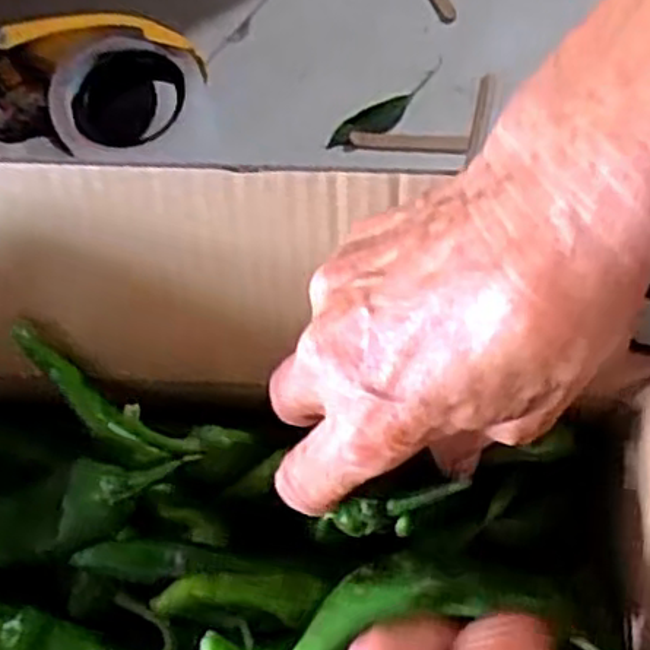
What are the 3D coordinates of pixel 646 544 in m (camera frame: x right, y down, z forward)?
(0.108, 0.073, 0.290)

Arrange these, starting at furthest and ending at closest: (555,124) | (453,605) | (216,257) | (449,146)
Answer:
(449,146)
(216,257)
(453,605)
(555,124)

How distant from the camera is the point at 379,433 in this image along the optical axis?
23.8 centimetres

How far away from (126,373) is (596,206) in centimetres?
19.5

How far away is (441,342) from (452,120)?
0.543 meters

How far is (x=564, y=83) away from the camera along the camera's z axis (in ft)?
0.742

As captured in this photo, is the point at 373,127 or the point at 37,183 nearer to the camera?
the point at 37,183

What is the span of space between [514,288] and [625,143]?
41mm

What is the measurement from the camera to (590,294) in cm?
21.3

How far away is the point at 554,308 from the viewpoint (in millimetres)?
214

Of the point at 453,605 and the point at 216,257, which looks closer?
the point at 453,605

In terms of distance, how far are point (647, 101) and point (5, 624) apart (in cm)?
27.8

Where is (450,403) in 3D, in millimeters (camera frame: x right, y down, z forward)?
(33, 20, 230)

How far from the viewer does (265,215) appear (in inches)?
11.58

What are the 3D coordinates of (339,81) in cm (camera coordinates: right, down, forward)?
(1.3, -20.1, 76.3)

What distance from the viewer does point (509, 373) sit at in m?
0.223

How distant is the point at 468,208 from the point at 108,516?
0.171 m

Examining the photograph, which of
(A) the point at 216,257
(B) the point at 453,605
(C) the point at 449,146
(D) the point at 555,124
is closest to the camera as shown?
(D) the point at 555,124

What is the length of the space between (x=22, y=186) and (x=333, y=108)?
48.9 cm

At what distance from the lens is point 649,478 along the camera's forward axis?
0.297m

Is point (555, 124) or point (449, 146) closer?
point (555, 124)

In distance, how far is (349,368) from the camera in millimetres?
240

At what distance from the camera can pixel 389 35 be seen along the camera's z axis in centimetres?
77.6
